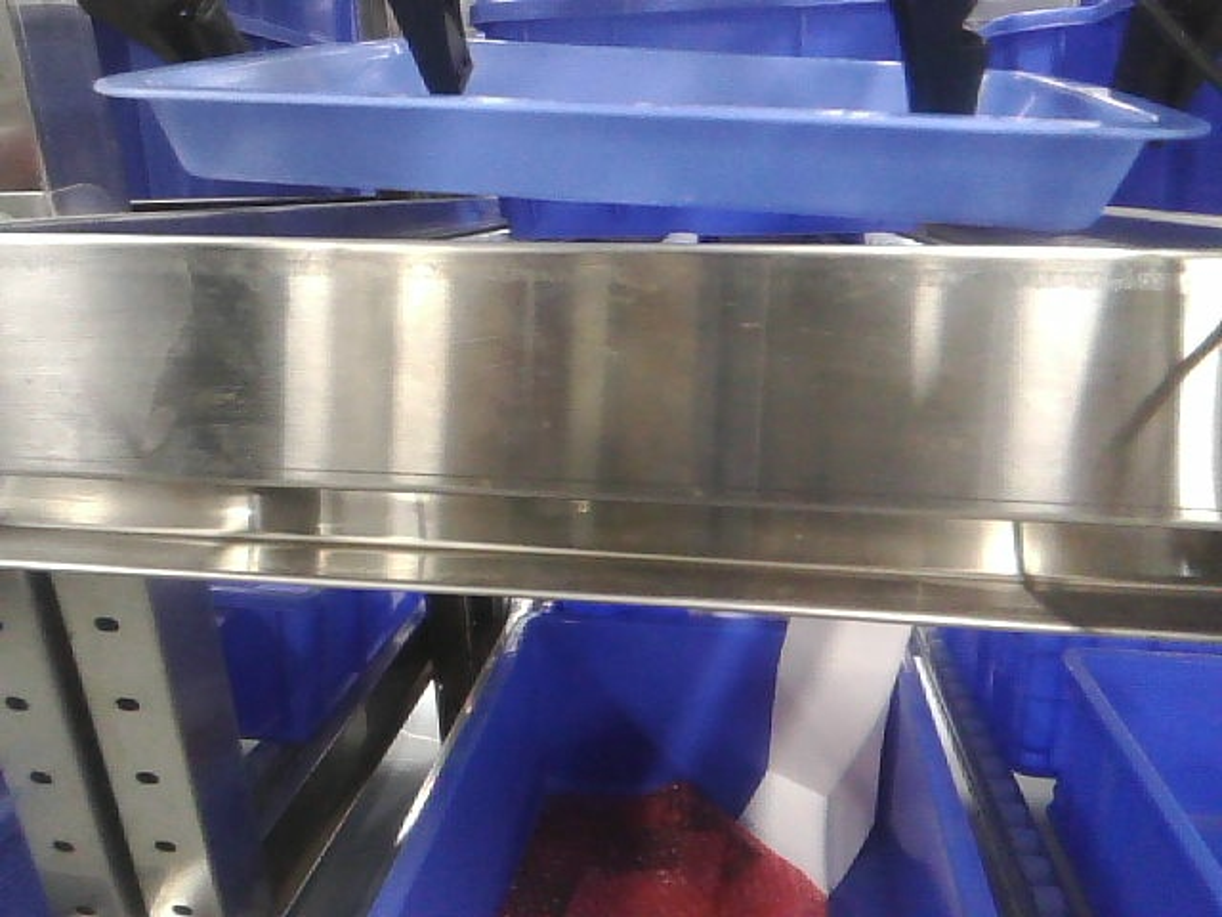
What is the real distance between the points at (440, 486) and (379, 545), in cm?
5.3
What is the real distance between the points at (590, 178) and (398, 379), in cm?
8.4
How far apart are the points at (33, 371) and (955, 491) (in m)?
0.258
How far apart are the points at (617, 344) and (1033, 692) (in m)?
0.822
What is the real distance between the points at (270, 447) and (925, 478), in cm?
17.8
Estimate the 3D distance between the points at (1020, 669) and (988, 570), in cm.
72.6
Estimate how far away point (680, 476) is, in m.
0.251
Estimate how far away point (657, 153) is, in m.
0.269
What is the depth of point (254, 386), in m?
0.260
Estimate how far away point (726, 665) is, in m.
0.855
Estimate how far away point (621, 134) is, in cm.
26.8
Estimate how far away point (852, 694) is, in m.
0.803
